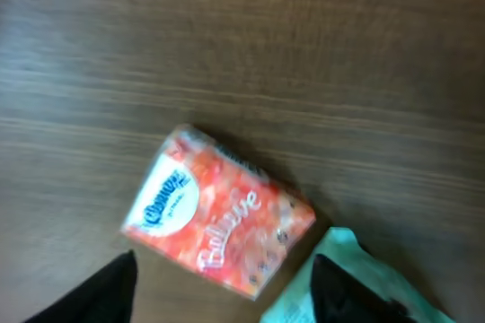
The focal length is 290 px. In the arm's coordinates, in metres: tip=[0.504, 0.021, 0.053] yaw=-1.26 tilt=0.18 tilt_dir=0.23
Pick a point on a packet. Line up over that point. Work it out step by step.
Packet: pixel (213, 215)
Spot straight below the gripper: (222, 222)
Gap right in the picture ~ -0.004 m
Gap up in the picture ~ 0.003 m
Picture right, in the arm's axes = (cos(yaw), sin(yaw)) = (cos(-1.26), sin(-1.26)) = (0.306, -0.952)
Picture up, in the arm's axes = (-sin(yaw), cos(yaw)) = (0.952, 0.306)
Move = gap right * picture right + gap up * picture up = -0.004 * (0.306, -0.952) + 0.003 * (0.952, 0.306) = (0.002, 0.005) m
Goal = tip + move = (0.504, 0.021) + (0.002, 0.005) = (0.506, 0.026) m
Length of the move = sqrt(0.002**2 + 0.005**2) = 0.005 m
Lined up already (within 0.02 m)? 0.005 < 0.02, so yes
